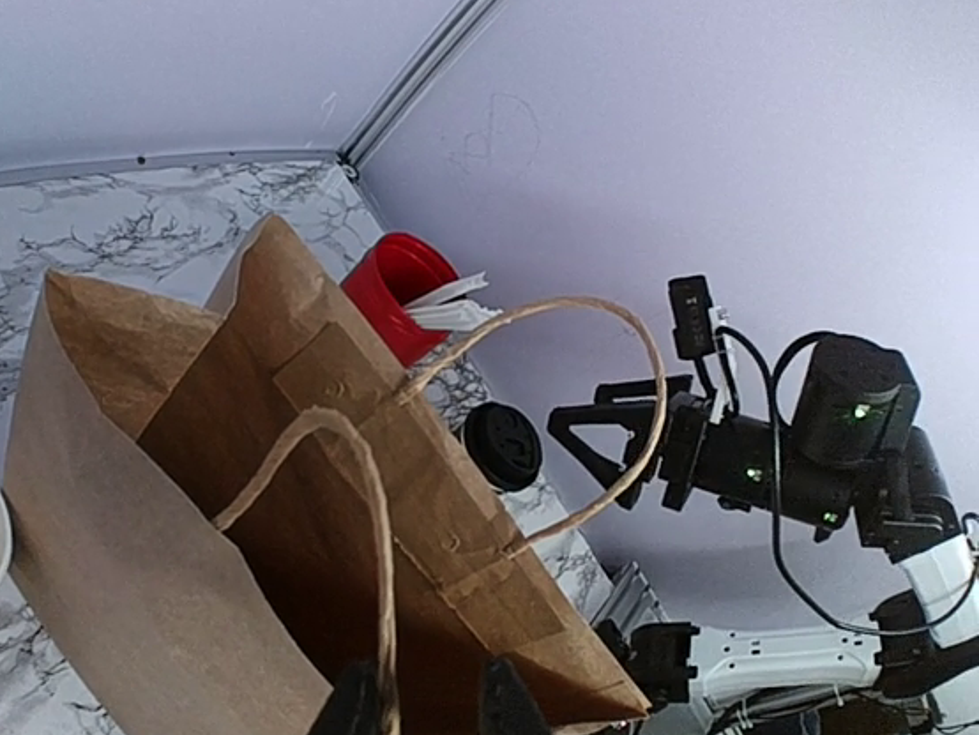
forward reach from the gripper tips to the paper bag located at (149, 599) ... 3 in.
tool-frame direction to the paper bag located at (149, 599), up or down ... Down.
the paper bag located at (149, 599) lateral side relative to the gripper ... Left.
